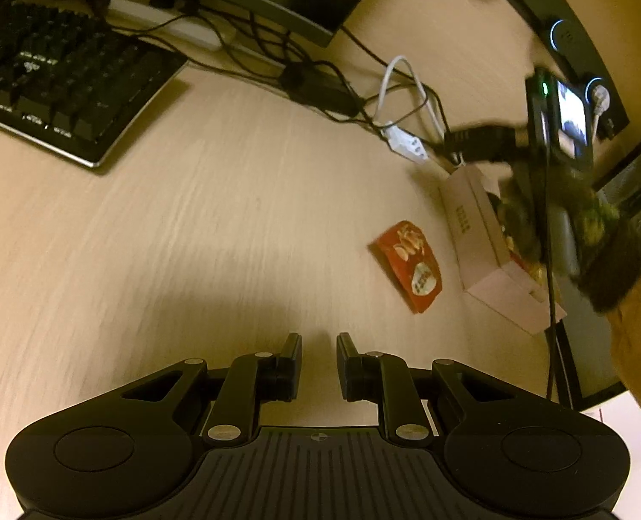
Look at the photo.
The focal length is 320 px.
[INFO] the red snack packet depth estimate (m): 0.257
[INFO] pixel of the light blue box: Not in this picture.
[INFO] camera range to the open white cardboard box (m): 0.329
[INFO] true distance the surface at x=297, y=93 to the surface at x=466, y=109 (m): 0.273
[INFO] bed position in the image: Not in the image.
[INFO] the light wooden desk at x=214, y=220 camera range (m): 0.188
